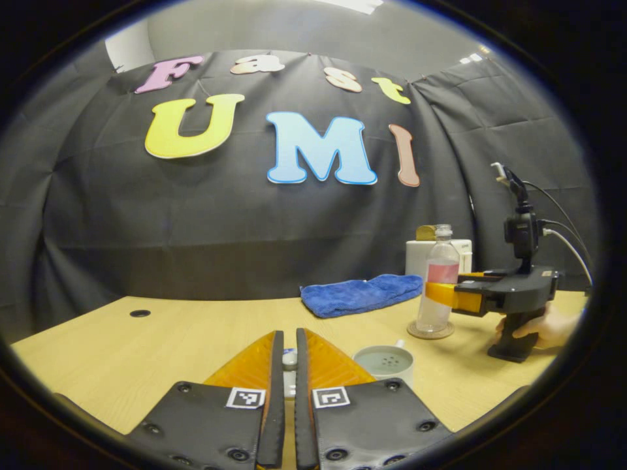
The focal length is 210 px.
[request] depth from camera for the surface at <461, 264>
[reply] The camera is 489 mm from the surface at <461, 264>.
[request] Let me know whether the surface at <202, 140> is farther from the camera than 730 mm. Write 1 for yes and 0 for no.
[reply] 0
[request] Determine the distance from the surface at <461, 264> to the surface at <341, 269>.
[reply] 384 mm or so.
[request] How much is the distance from the surface at <328, 177> to the surface at <379, 260>?
[reply] ~361 mm
